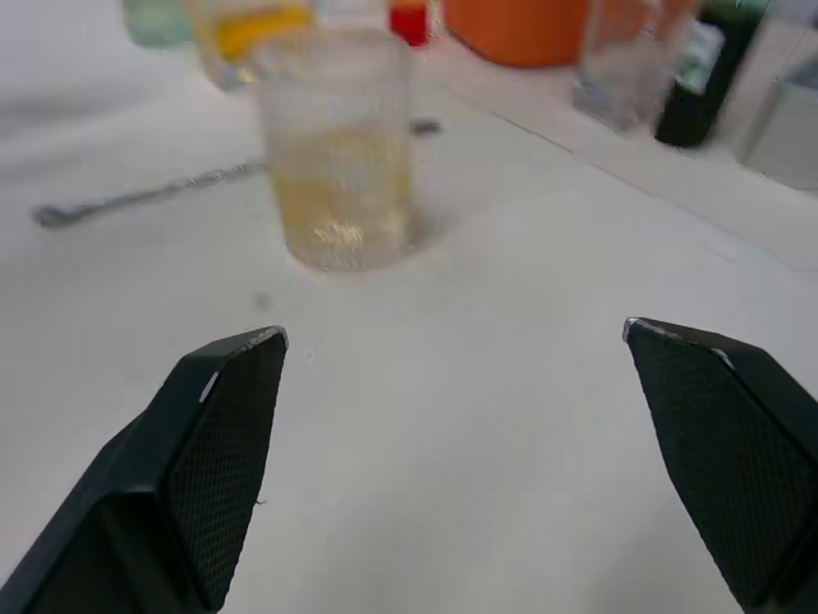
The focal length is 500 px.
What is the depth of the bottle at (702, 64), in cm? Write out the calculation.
Real size ≈ 3.5 cm
Opposite edges: (681, 55), (733, 79)
Size in pixels = sqrt((733 - 681)^2 + (79 - 55)^2) = 57 px
Distance = focal length * real size / size in pixels = 500 * 3.5 / 57 = 30.7 cm
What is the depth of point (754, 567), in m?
0.07
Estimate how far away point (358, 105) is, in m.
0.19
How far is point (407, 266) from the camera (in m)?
0.26
